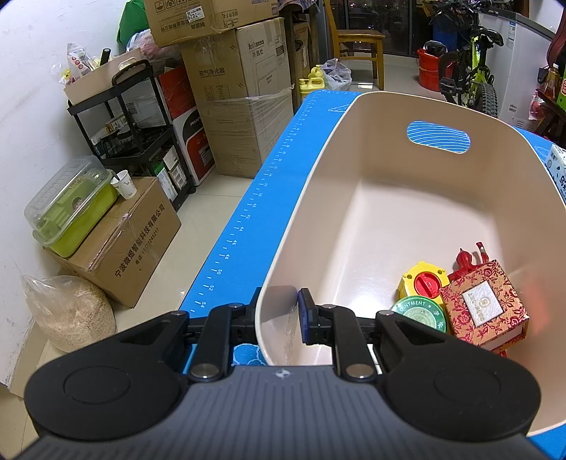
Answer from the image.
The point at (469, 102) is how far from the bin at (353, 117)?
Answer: Approximately 80.7 centimetres.
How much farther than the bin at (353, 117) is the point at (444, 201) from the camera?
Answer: Close to 5.6 centimetres.
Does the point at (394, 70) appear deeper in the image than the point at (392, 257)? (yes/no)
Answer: Yes
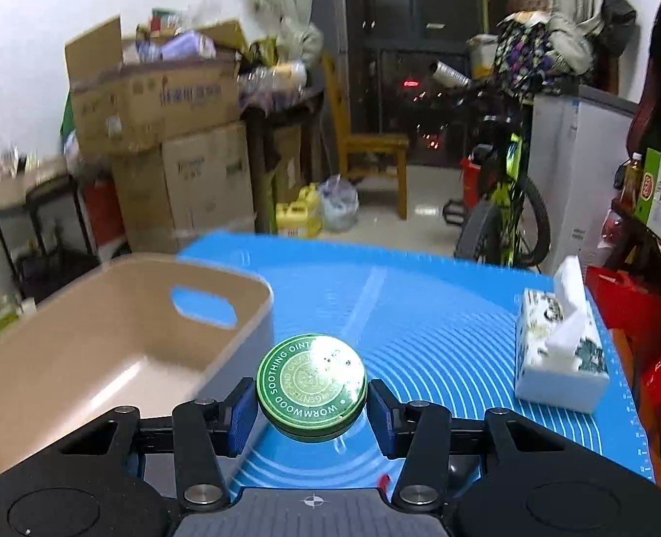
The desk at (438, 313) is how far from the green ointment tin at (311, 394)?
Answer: Approximately 34.5 centimetres.
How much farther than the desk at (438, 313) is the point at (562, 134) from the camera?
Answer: Close to 73.2 centimetres.
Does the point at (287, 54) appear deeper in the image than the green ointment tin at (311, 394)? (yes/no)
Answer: Yes
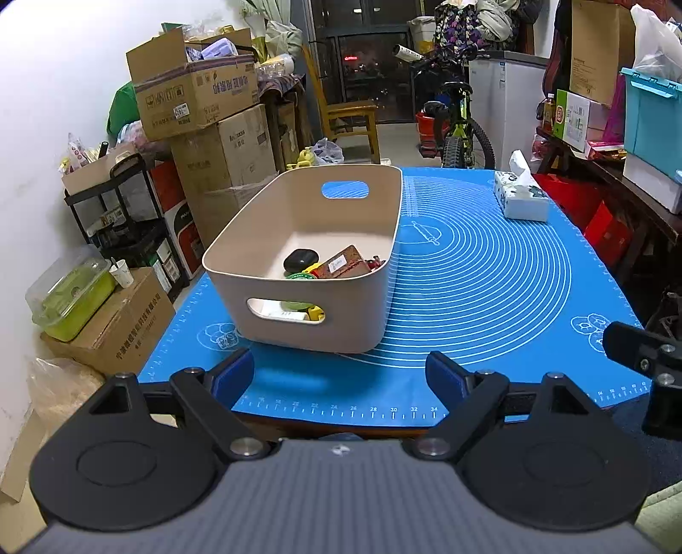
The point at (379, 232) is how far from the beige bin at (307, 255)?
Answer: Approximately 14.1 centimetres.
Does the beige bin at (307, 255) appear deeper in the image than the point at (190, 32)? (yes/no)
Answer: No
